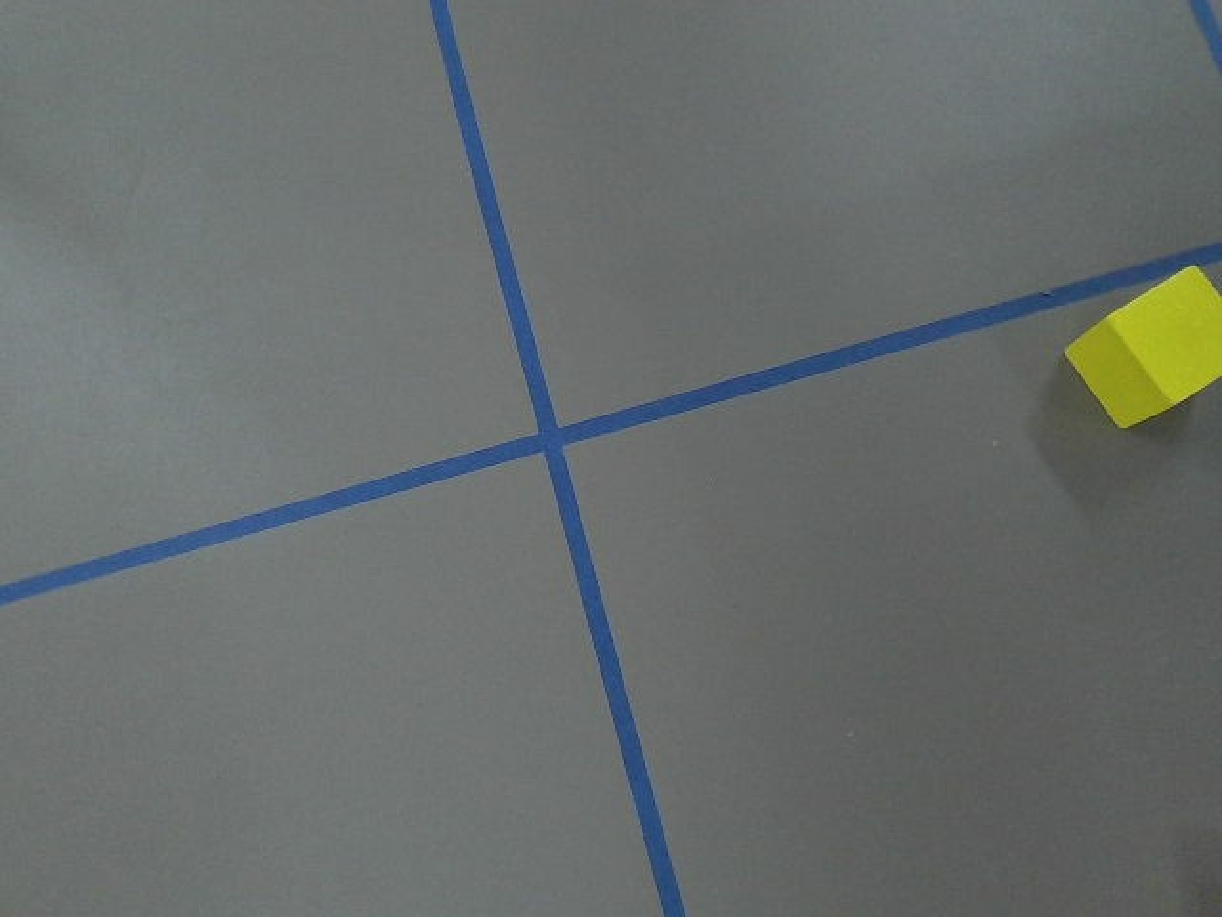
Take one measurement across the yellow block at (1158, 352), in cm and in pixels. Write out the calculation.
Physical span ≈ 5.0 cm
Opposite edges: (1128, 303), (1187, 399)
Span in the image = sqrt((1187 - 1128)^2 + (399 - 303)^2) = 113 px
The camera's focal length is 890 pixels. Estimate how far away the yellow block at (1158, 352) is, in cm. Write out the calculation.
Distance from the camera = focal length * physical span / span in the image = 890 * 5.0 / 113 = 39.4 cm
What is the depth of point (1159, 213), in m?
0.458
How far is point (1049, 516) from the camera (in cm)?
43.7
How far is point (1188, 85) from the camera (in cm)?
46.9
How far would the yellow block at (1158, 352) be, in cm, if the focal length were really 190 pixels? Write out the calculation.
Distance from the camera = focal length * physical span / span in the image = 190 * 5.0 / 113 = 8.4 cm
